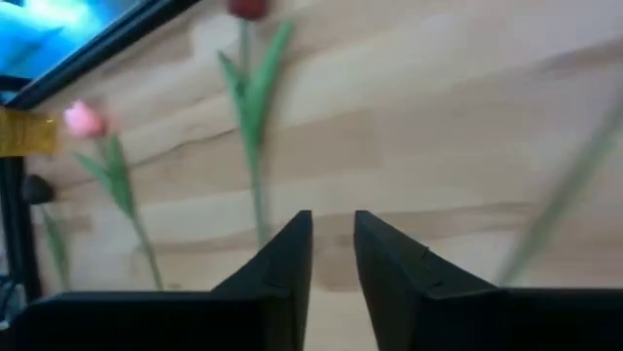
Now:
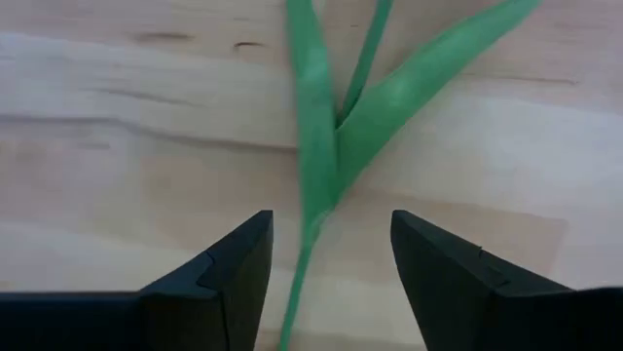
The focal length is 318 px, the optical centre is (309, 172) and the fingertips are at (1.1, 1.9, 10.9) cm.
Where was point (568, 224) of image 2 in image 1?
[371, 111]
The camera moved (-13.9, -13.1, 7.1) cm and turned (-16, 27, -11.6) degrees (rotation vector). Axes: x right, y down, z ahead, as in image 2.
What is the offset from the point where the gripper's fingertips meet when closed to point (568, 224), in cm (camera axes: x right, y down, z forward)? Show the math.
Same point in image 1: (371, 111)
Lens distortion: small
With the camera's turn undone = (371, 111) rotated by (16, -27, 11.6) degrees = (239, 8)
Parallax in x = 239 - 568 = -329 px
Pixels from centre = 239 - 309 = -70 px
Depth = (focal length * move right - pixels from centre * move ahead) / parallax = (318 * (-13.9) - (-70) * 7.1) / (-329) = (-4420.2 - (-497)) / (-329) = -3923.2 / (-329) = 11.9 cm
Right of the camera = (x - centre x) * depth / focal length = (568 - 309) * 11.9 / 318 = 9.7 cm
Down from the camera = (y - centre y) * depth / focal length = (224 - 172) * 11.9 / 318 = 1.9 cm
From the fingertips = (right, down, depth) - fingertips = (9.7, 1.9, 11.9) - (1.1, 1.9, 10.9) = (8.6, 0.0, 1.0) cm
Between the fingers? no
